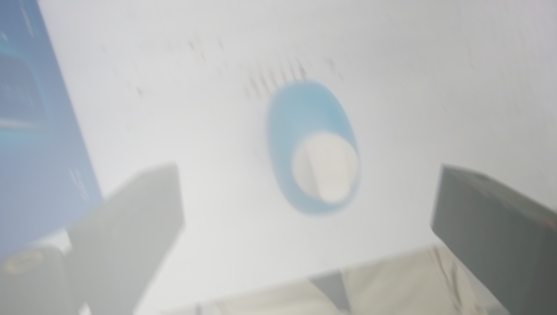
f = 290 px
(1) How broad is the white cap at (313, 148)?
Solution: 3.2 cm.
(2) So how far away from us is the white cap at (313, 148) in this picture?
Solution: 13.7 cm.
